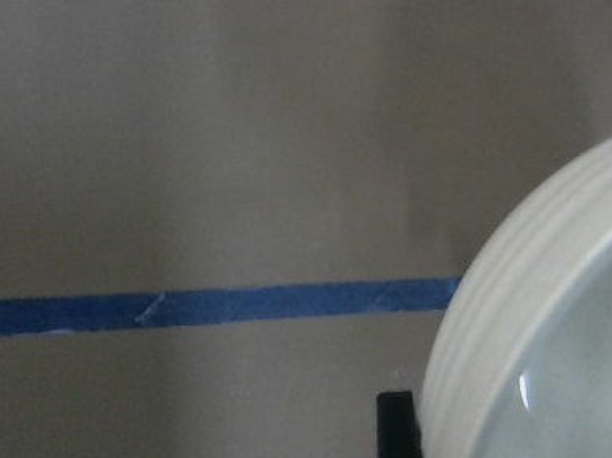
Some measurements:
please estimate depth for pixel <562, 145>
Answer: Approx. 0.202 m.
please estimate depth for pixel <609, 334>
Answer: Approx. 0.200 m.
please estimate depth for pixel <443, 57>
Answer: Approx. 0.188 m.
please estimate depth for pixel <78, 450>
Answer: Approx. 0.212 m.
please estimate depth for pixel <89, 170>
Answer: Approx. 0.186 m.
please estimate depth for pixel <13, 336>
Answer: Approx. 0.197 m.
